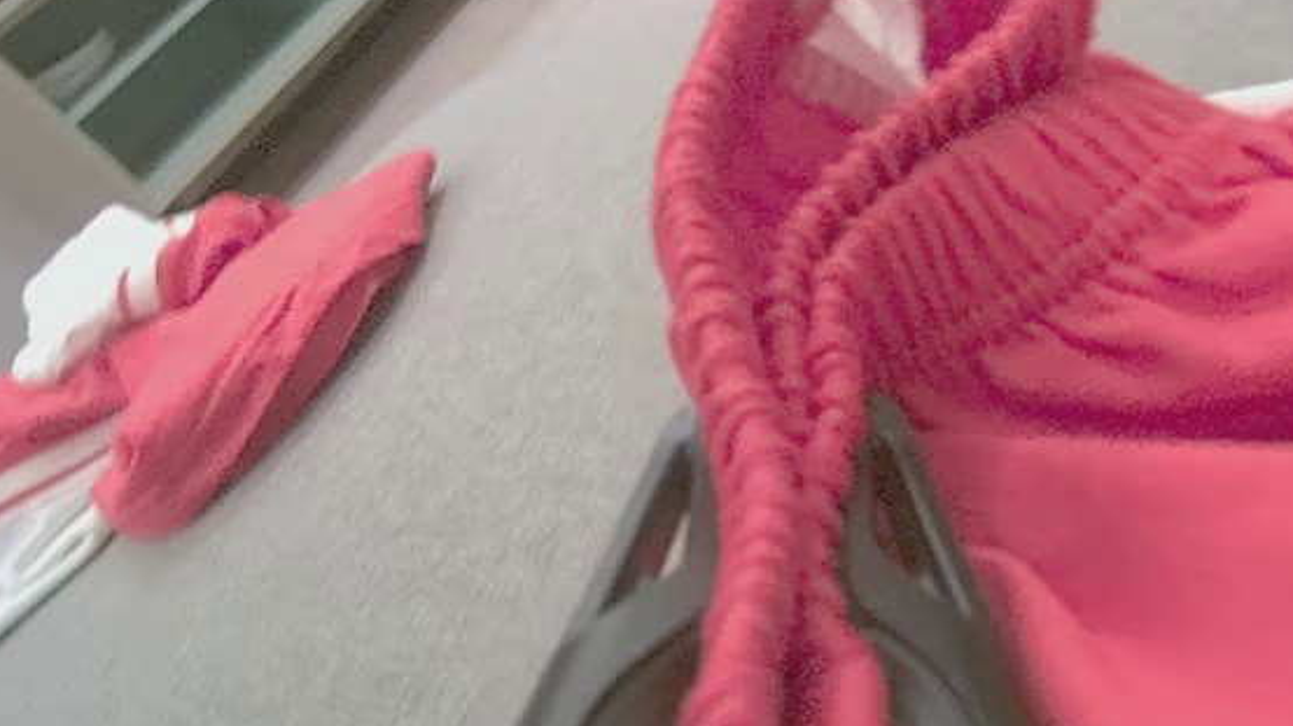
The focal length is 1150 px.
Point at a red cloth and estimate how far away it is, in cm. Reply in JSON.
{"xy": [190, 391], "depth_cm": 34.8}
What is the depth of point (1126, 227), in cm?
13.0
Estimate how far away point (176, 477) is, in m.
0.352
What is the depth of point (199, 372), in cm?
35.2
